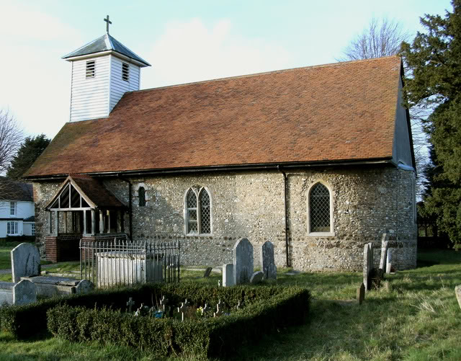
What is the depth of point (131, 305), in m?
9.78
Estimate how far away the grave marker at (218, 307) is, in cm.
904.3
